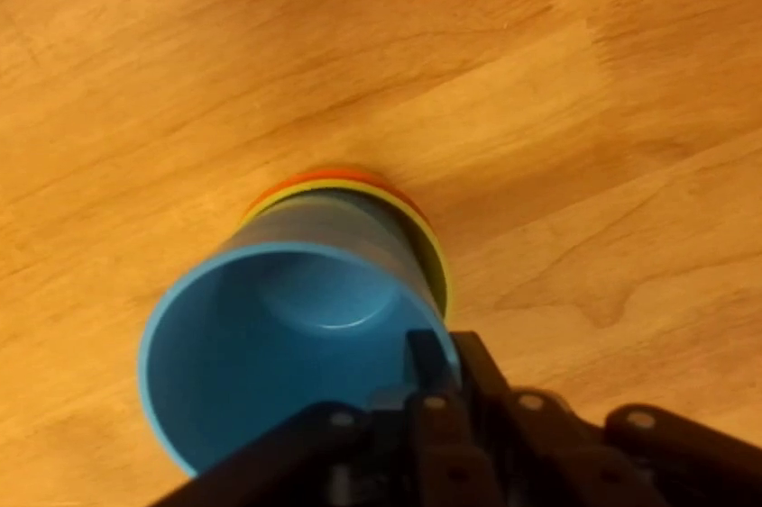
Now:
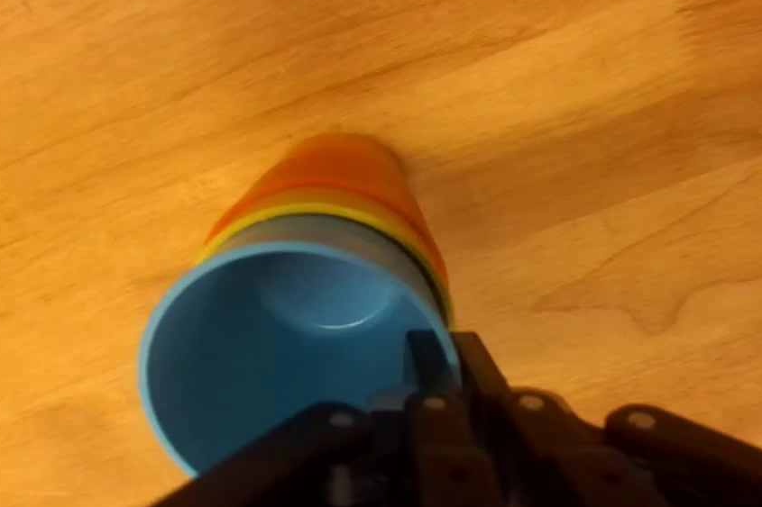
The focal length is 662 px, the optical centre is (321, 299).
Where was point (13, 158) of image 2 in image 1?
[24, 193]
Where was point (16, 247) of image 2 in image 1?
[27, 272]
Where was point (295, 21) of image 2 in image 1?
[267, 63]
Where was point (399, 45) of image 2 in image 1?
[358, 80]
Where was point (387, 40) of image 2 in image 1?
[347, 76]
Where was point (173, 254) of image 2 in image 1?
[168, 272]
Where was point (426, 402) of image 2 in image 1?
on the gripper
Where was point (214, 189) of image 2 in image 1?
[203, 212]
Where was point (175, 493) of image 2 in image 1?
on the gripper
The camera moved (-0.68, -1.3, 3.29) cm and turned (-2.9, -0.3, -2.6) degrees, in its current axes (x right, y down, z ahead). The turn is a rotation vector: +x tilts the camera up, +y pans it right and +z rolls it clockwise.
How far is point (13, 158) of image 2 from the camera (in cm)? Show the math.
Same point in image 1: (24, 193)
Lens distortion: small
With the camera's turn undone = (24, 193) rotated by (2.9, 0.3, 2.6) degrees = (31, 145)
Parallax in x = 31 - 13 = 18 px
Pixels from centre = 31 - 321 = -290 px
Depth = (focal length * move right - pixels from centre * move ahead) / parallax = (662 * (-0.68) - (-290) * 3.29) / 18 = (-450.16 - (-954.1)) / 18 = 503.94 / 18 = 28.0 cm
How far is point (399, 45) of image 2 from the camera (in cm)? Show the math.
Same point in image 1: (358, 80)
Lens distortion: small
With the camera's turn undone = (358, 80) rotated by (2.9, 0.3, 2.6) degrees = (373, 44)
Parallax in x = 373 - 399 = -26 px
Pixels from centre = 373 - 321 = 52 px
Depth = (focal length * move right - pixels from centre * move ahead) / parallax = (662 * (-0.68) - 52 * 3.29) / (-26) = (-450.16 - 171.08) / (-26) = -621.24 / (-26) = 23.9 cm
